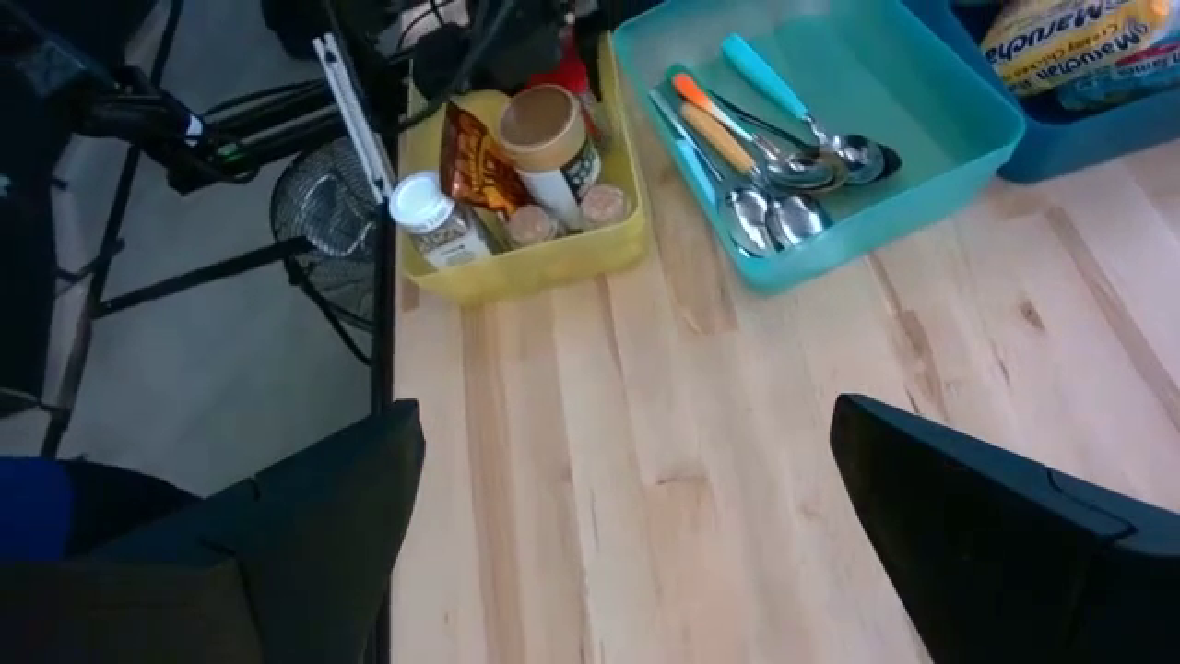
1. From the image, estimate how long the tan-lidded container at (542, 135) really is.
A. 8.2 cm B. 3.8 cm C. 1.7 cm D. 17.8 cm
A
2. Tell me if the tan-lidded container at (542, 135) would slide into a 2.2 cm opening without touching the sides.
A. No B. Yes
A
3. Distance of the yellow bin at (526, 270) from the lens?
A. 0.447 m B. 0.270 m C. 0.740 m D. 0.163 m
A
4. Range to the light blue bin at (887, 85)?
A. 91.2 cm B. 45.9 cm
B
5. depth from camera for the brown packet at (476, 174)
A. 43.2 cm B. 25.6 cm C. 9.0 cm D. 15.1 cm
A
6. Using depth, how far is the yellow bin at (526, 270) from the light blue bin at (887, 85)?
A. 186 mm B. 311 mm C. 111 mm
B
